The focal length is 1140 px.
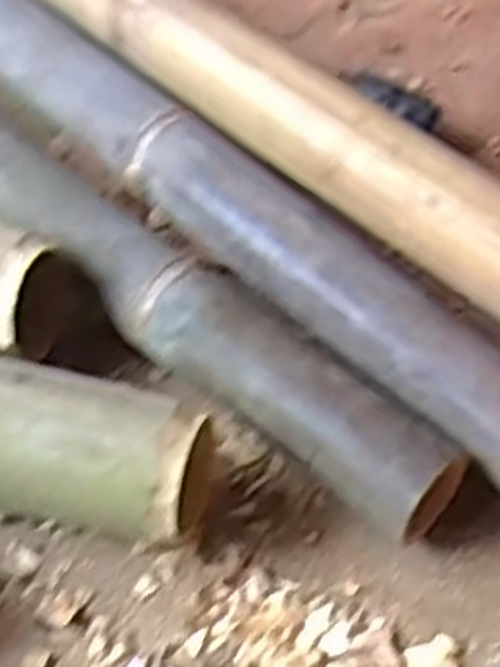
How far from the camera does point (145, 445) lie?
540mm

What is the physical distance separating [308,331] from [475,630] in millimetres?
182

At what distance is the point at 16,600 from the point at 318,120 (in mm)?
306

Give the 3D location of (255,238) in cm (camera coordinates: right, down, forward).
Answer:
(0.3, -5.2, 65.3)

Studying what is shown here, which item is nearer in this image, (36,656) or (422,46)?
(36,656)

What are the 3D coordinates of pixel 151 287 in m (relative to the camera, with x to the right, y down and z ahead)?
(-0.054, -0.025, 0.630)

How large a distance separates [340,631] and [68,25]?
43.0cm

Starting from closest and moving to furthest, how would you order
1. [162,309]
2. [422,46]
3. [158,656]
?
[158,656] < [162,309] < [422,46]

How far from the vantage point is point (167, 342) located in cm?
62.2

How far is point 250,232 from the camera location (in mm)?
654

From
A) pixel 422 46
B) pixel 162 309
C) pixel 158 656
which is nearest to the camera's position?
pixel 158 656

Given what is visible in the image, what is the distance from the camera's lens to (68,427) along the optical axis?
54.3 cm

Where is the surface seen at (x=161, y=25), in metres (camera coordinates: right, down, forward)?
(-0.053, -0.181, 0.712)

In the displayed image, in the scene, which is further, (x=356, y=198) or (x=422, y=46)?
(x=422, y=46)

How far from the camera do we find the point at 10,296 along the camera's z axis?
0.602 metres

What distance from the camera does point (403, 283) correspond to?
624mm

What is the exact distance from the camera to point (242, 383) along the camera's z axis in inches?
23.69

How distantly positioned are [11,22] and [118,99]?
0.328ft

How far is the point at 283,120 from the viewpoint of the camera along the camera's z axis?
0.658 meters

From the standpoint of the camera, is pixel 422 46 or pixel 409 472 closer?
pixel 409 472

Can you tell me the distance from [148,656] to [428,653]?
0.461ft

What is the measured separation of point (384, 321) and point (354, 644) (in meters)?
0.172

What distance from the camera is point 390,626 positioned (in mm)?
562
